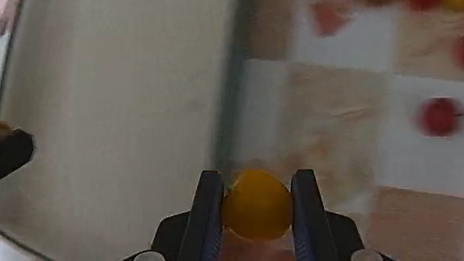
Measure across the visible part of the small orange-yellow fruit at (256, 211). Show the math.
Actual span ≈ 2.2 cm
Opposite edges: (256, 168), (256, 242)
Span in the image = 242 - 168 = 74 px
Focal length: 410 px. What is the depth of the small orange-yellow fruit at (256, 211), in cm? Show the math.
Depth = focal length * actual span / span in the image = 410 * 2.2 / 74 = 12.2 cm
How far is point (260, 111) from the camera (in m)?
0.257
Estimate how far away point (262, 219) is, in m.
0.111
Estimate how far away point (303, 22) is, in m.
0.259
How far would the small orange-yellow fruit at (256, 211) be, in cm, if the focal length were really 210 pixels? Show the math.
Depth = focal length * actual span / span in the image = 210 * 2.2 / 74 = 6.2 cm
